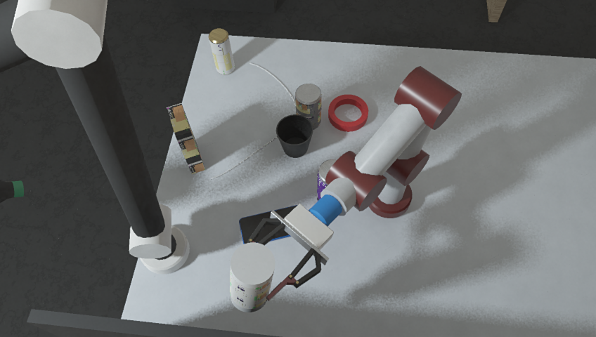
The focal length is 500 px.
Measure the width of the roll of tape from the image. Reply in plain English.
The real-world width of the roll of tape is close to 0.10 m.
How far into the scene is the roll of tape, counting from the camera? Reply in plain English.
The roll of tape has a depth from the camera of 1.34 m.
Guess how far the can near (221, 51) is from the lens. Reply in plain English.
Measured from the camera, the can near (221, 51) is 1.33 m away.
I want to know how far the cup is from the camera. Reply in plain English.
Relative to the camera, the cup sits at a depth of 1.30 m.
